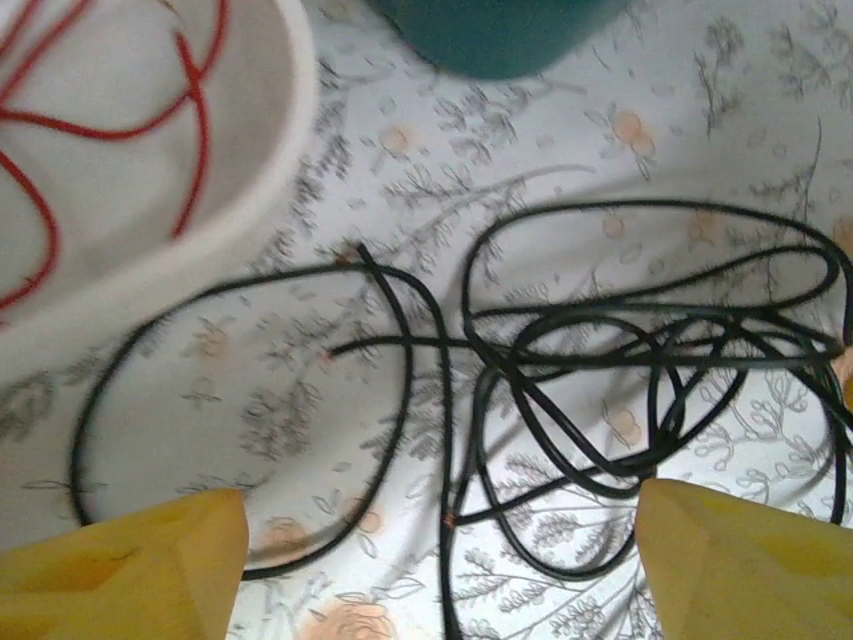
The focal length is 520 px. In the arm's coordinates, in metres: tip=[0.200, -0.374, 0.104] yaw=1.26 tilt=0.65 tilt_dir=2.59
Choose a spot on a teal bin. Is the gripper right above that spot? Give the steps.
Teal bin: pixel (477, 39)
Spot straight below the gripper: (395, 467)
Offset right in the picture ≈ 0.022 m
Offset up in the picture ≈ 0.133 m
Picture right, in the arm's axes = (cos(yaw), sin(yaw)) = (cos(1.26), sin(1.26)) = (0.306, 0.952)
Picture up, in the arm's axes = (-sin(yaw), cos(yaw)) = (-0.952, 0.306)
Move = offset right × picture right + offset up × picture up = 0.022 × (0.306, 0.952) + 0.133 × (-0.952, 0.306) = (-0.120, 0.062) m
Target = tip + move = (0.200, -0.374) + (-0.120, 0.062) = (0.080, -0.312) m
Length of the move = √((-0.120)² + 0.062²) = 0.135 m
Lined up (within 0.02 m)? 0.135 ≥ 0.02, so no
